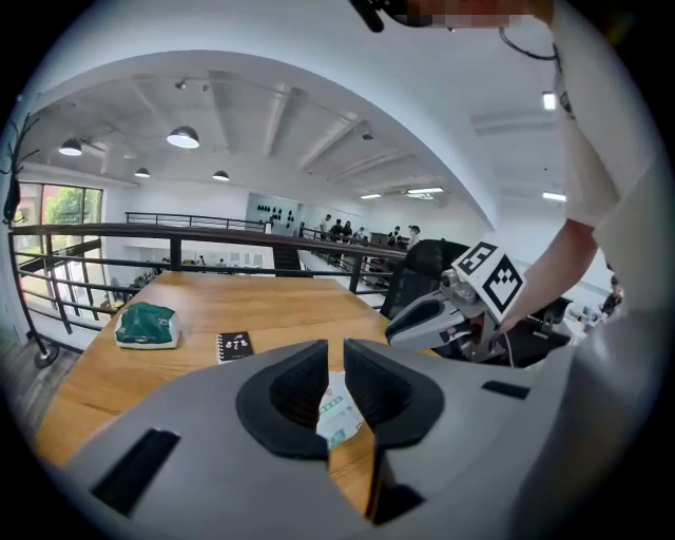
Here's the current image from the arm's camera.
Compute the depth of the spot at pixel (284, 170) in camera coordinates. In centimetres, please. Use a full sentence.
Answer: The range from the camera to the spot at pixel (284, 170) is 572.1 centimetres.
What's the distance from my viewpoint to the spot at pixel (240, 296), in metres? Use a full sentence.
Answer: The z-distance from the camera to the spot at pixel (240, 296) is 0.589 metres.
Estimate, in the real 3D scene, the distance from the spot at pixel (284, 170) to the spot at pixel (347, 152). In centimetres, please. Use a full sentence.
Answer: Measured point to point, the spot at pixel (284, 170) and the spot at pixel (347, 152) are 274.8 centimetres apart.
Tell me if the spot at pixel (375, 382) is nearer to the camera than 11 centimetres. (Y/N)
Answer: Y
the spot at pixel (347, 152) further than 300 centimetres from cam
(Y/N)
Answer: Y
